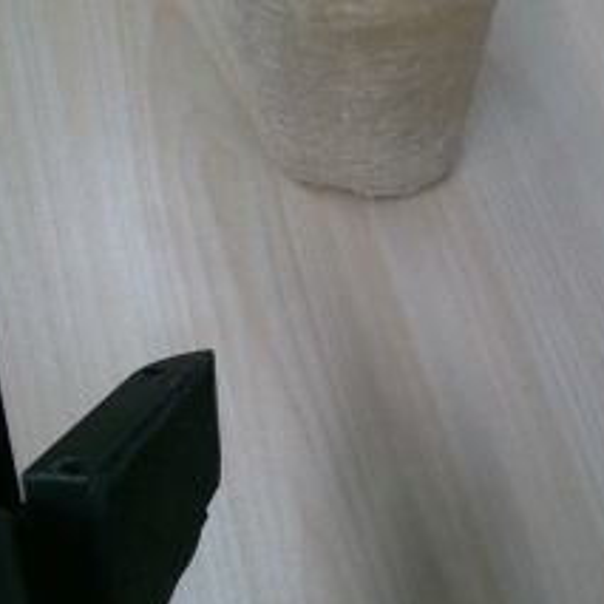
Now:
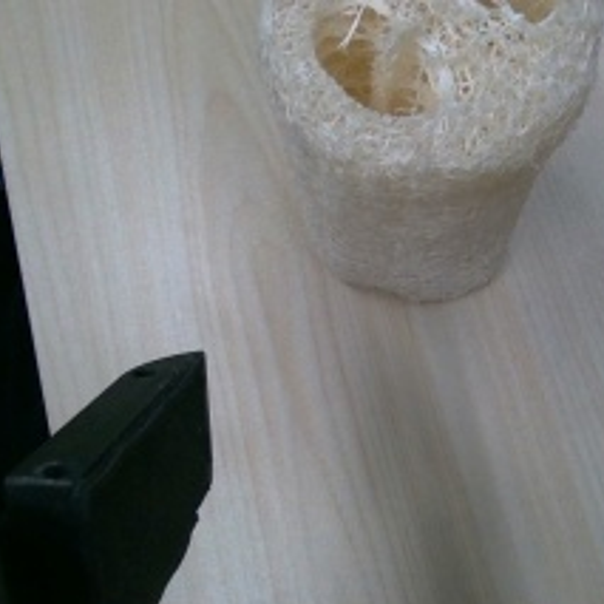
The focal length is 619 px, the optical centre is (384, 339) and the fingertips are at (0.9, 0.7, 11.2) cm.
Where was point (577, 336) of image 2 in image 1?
[537, 231]
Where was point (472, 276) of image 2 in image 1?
[426, 165]
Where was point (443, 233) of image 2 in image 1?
[389, 94]
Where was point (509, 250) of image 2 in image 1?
[462, 141]
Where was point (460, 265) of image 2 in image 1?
[413, 148]
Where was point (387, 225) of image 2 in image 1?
[330, 81]
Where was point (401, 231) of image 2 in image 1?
[345, 89]
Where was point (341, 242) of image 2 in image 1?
[288, 120]
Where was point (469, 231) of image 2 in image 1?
[416, 95]
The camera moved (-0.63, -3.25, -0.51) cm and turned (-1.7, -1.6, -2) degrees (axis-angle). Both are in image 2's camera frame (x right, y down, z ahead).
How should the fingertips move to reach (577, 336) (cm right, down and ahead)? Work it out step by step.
In image 1: (537, 231)
Lens distortion: small
Corrected for the turn = (537, 231) rotated by (1.7, 1.6, 2) degrees = (560, 217)
Disparity in y = 217 - 336 = -119 px
Pixels from centre = 217 - 339 = -122 px
Depth = (focal length · move down - pixels from centre · move ahead) / disparity = (619 · (-3.25) - (-122) · (-0.51)) / (-119) = (-2011.75 - 62.22) / (-119) = -2073.97 / (-119) = 17.4 cm
Right of the camera = (x - centre x) · depth / focal length = (577 - 384) · 17.4 / 619 = 5.4 cm
Down from the camera = (y - centre y) · depth / focal length = (336 - 339) · 17.4 / 619 = -0.1 cm
Offset = (right, down, depth) - fingertips = (5.4, -0.1, 17.4) - (0.9, 0.7, 11.2) = (4.5, -0.8, 6.2) cm
Is that point where the fingertips would close? no
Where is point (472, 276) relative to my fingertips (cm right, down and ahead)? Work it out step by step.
In image 1: (426, 165)
Lens distortion: small
Corrected for the turn = (426, 165) rotated by (1.7, 1.6, 2) degrees = (450, 146)
Disparity in y = 146 - 276 = -130 px
Pixels from centre = 146 - 339 = -193 px
Depth = (focal length · move down - pixels from centre · move ahead) / disparity = (619 · (-3.25) - (-193) · (-0.51)) / (-130) = (-2011.75 - 98.43) / (-130) = -2110.18 / (-130) = 16.2 cm
Right of the camera = (x - centre x) · depth / focal length = (472 - 384) · 16.2 / 619 = 2.3 cm
Down from the camera = (y - centre y) · depth / focal length = (276 - 339) · 16.2 / 619 = -1.6 cm
Offset = (right, down, depth) - fingertips = (2.3, -1.6, 16.2) - (0.9, 0.7, 11.2) = (1.4, -2.3, 5.0) cm
Is that point where the fingertips would close? no
